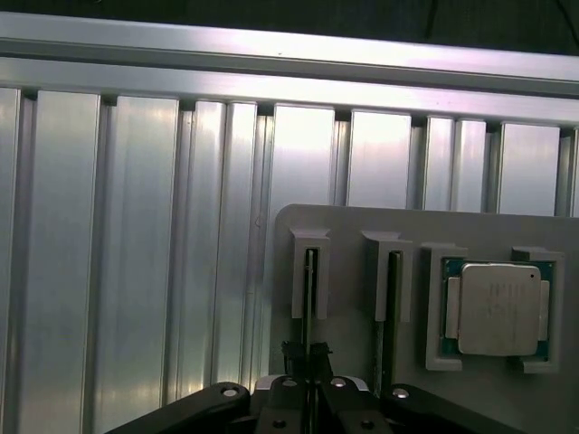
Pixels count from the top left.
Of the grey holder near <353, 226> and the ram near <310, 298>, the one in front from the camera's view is the ram.
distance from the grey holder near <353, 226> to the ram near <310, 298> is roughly 4.5 centimeters
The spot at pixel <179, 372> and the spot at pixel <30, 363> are 7.5 centimeters apart.
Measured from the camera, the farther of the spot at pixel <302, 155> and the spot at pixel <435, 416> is the spot at pixel <302, 155>.
